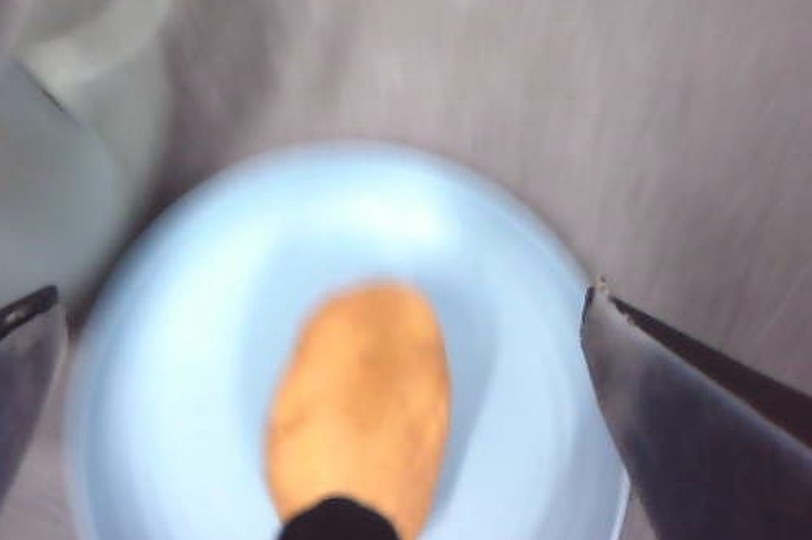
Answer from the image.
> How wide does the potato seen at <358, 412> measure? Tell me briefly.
My estimate is 5.7 centimeters.
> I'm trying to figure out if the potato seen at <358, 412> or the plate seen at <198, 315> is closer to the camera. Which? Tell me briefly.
I'd say the potato.
